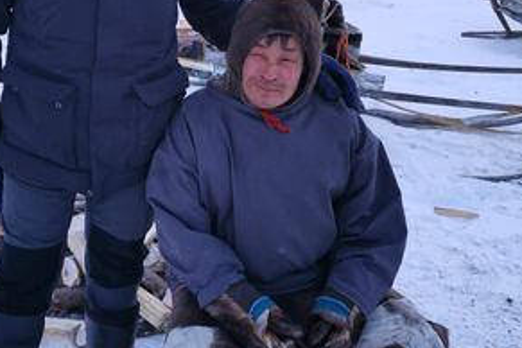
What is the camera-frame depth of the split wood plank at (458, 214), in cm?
446.5
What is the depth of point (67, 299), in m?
3.29
